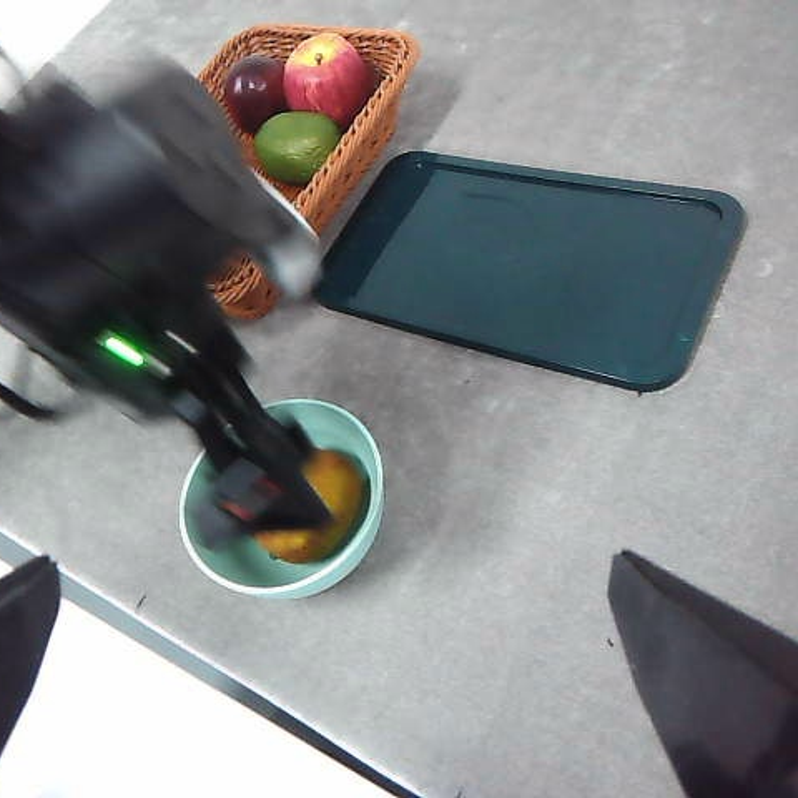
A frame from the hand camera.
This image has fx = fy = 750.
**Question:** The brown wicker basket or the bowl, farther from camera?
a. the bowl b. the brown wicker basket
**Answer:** b.

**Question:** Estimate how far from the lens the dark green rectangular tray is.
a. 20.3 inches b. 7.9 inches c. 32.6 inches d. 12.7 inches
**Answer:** a.

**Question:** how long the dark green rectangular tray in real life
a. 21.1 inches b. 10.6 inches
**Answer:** b.

